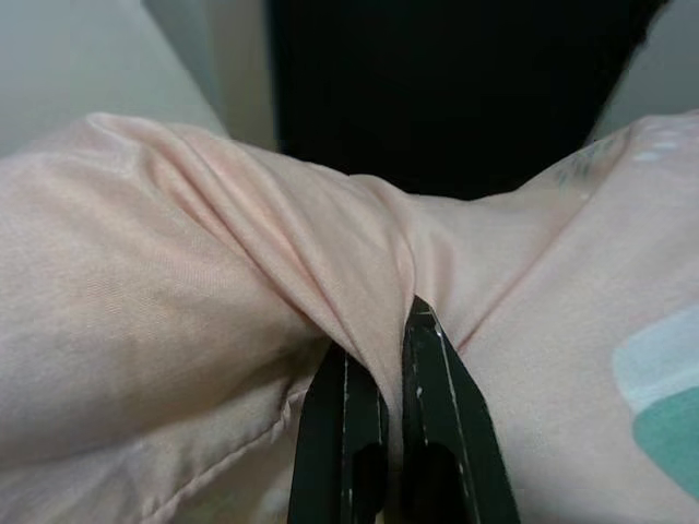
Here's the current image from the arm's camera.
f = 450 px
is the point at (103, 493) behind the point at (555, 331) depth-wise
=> No
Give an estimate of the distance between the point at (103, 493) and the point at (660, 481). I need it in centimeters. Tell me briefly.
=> Around 9.9 cm.
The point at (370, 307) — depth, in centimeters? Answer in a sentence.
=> It's 8.1 cm away.
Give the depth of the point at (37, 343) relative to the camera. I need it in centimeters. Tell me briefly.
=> Looks like 6.6 cm.
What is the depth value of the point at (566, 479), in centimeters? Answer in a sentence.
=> I'd estimate 8.4 cm.
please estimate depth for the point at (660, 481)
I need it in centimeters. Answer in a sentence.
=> The camera is 8.2 cm from the point at (660, 481).
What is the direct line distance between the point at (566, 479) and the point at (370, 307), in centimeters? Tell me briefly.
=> Approximately 5.0 cm.
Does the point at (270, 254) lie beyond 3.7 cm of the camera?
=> Yes
